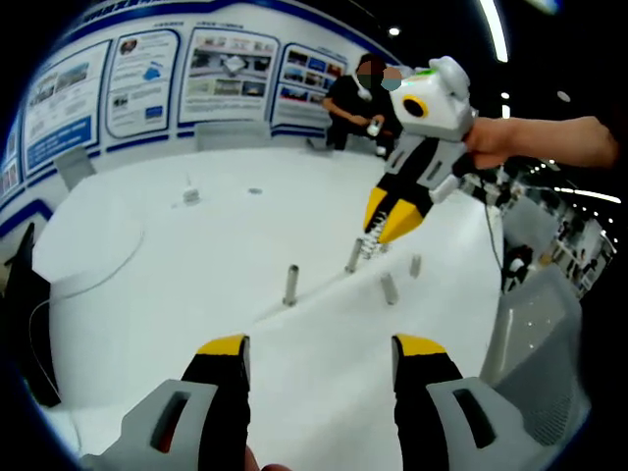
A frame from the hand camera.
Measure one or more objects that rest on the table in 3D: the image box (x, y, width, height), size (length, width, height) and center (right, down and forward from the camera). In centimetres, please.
metal cylinder: [283, 265, 16, 41]; [1.5, 1.0, 5.8]; [-2.6, 6.0, 23.1] cm

